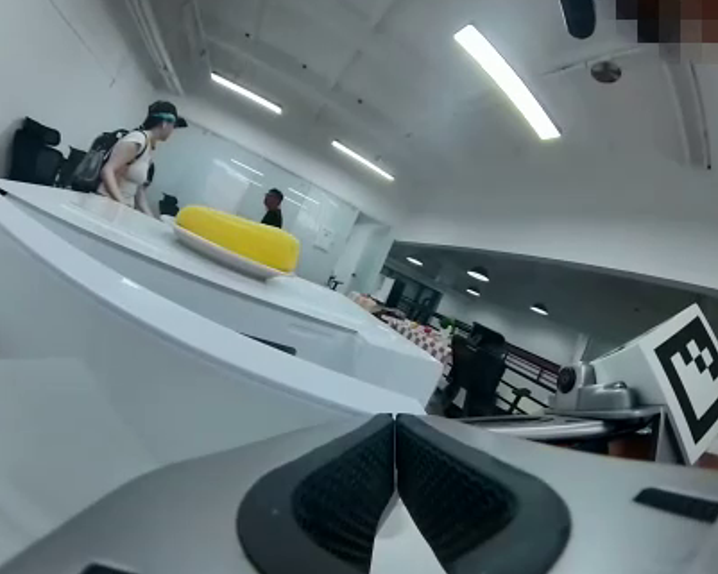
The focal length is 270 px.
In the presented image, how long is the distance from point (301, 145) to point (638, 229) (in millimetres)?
5355

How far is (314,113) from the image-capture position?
4780 millimetres

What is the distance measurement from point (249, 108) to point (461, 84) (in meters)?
3.816

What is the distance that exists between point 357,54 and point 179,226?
409.0 centimetres

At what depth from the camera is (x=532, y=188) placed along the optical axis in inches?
125.62

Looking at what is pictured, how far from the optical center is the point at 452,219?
4.494 m

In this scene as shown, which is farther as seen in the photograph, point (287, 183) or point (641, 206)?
point (287, 183)

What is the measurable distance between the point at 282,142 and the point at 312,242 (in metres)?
1.998

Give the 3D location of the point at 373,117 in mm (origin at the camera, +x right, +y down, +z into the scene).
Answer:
(194, -3001, 4316)

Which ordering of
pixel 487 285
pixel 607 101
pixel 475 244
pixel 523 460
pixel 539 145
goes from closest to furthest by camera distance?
pixel 523 460 → pixel 607 101 → pixel 539 145 → pixel 475 244 → pixel 487 285

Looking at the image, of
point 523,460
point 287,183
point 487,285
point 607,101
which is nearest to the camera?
point 523,460

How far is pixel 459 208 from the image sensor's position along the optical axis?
4404mm

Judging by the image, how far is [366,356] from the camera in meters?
0.229

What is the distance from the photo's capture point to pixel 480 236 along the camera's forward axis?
12.637 ft

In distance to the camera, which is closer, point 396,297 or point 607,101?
point 607,101

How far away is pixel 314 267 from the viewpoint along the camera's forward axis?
207.02 inches

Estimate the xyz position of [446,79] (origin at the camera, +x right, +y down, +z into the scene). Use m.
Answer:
(1.029, -2.613, 2.773)

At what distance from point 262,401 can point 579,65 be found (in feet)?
8.077

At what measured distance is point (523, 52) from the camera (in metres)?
1.832

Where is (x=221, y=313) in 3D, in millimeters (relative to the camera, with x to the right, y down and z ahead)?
(-105, 20, 198)

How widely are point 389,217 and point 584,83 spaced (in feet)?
13.597

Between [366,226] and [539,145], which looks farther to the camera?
[366,226]

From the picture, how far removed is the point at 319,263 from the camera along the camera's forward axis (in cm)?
528.1
